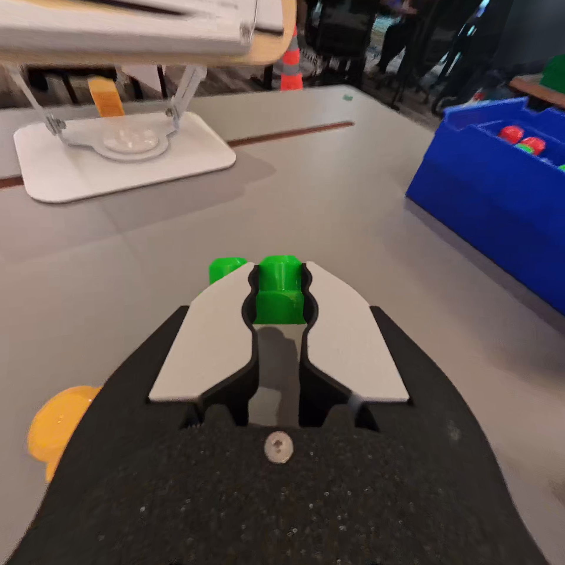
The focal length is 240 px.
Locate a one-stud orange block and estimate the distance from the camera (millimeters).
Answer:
(56, 425), 93 millimeters

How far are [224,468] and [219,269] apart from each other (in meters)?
0.112

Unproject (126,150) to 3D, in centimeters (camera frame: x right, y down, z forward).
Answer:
(-18.5, -15.7, 28.2)

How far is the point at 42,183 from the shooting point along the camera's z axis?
0.241 meters

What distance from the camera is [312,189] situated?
311 mm

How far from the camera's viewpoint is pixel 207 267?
0.711 ft

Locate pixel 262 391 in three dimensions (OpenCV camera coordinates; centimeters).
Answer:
(-1.4, 7.5, 16.4)

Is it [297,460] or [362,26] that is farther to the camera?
[362,26]

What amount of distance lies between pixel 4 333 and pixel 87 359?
0.060 m

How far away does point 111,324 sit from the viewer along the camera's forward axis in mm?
175

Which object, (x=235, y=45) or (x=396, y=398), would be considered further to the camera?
(x=235, y=45)

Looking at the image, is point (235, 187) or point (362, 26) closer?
point (235, 187)

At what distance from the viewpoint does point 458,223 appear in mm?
293

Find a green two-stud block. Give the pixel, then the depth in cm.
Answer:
(279, 295), 13.3 cm

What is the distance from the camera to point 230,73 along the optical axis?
2.615m

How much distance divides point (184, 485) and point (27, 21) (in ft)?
0.793

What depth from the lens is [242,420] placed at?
0.498 feet

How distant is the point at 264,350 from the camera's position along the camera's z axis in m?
0.180

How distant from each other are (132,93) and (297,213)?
2532mm
